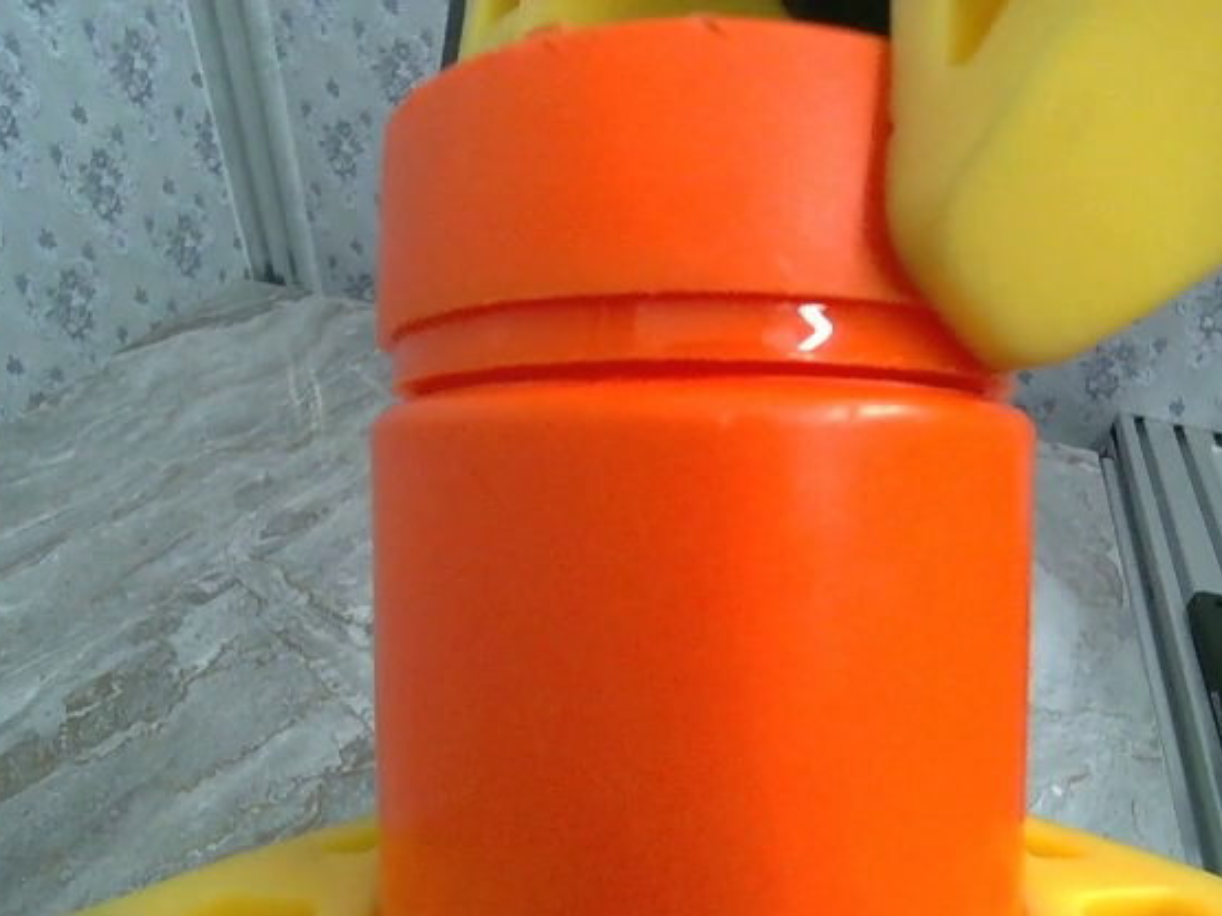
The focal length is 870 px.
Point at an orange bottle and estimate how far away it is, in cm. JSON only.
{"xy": [705, 489], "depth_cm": 4.9}
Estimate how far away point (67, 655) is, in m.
0.407
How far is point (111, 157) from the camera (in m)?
0.605
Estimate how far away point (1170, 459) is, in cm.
63.1
